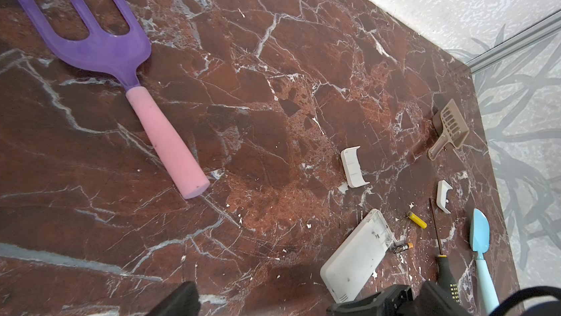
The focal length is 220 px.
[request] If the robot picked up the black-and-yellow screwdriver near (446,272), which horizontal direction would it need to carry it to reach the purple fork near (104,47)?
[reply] left
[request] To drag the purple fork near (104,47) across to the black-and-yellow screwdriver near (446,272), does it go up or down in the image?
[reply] down
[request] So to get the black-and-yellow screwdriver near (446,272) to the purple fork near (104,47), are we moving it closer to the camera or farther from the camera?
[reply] closer
